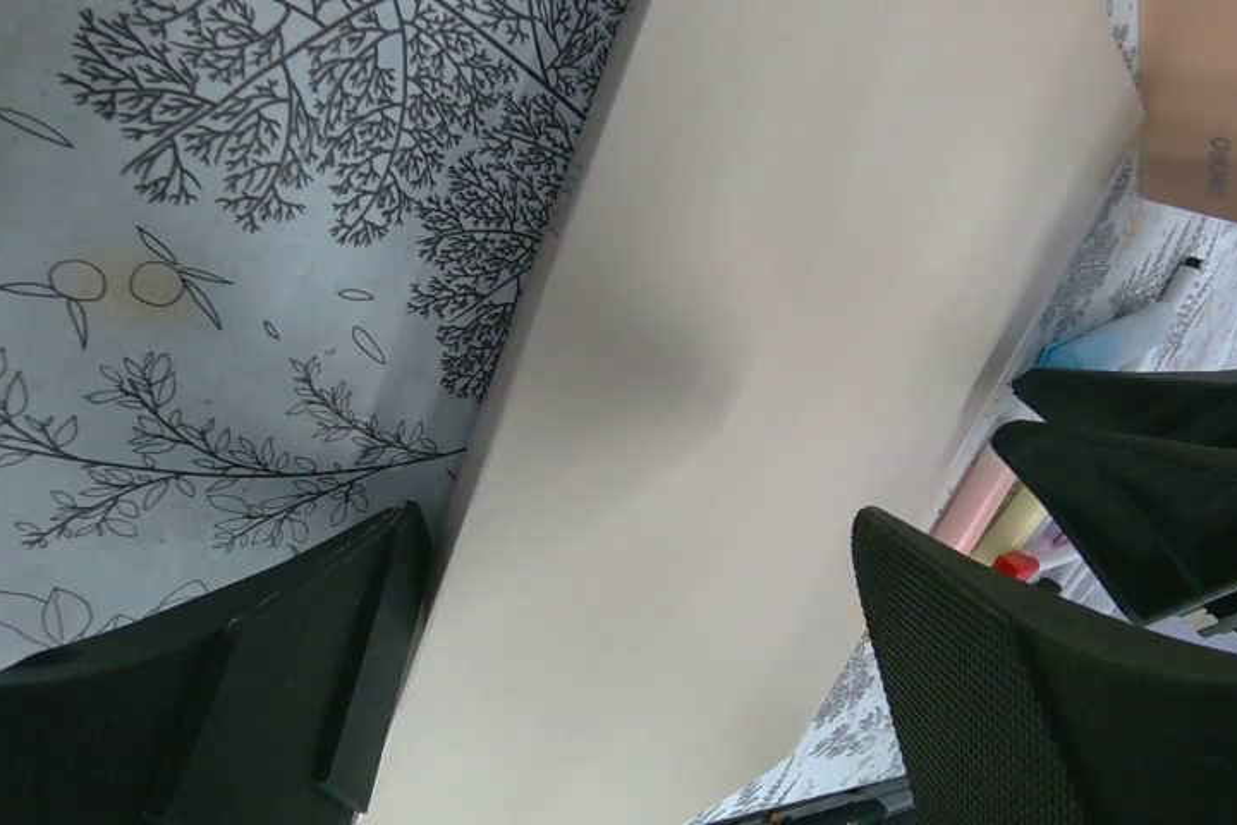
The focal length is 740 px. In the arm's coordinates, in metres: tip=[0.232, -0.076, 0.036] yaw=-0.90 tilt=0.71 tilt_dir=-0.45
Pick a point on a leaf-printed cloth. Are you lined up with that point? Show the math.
Leaf-printed cloth: pixel (237, 181)
Going straight down, the gripper lands at: (572, 459)
Offset right in the picture ≈ -0.049 m
Offset up in the picture ≈ 0.068 m
Picture right, in the arm's axes = (cos(yaw), sin(yaw)) = (cos(-0.90), sin(-0.90)) = (0.622, -0.783)
Picture up, in the arm's axes = (-sin(yaw), cos(yaw)) = (0.783, 0.622)
Move = offset right · picture right + offset up · picture up = -0.049 · (0.622, -0.783) + 0.068 · (0.783, 0.622) = (0.023, 0.081) m
New position = tip + move = (0.232, -0.076) + (0.023, 0.081) = (0.255, 0.005) m
Length of the move = √(0.023² + 0.081²) = 0.084 m
Lined up (within 0.02 m)? 0.084 ≥ 0.02, so no
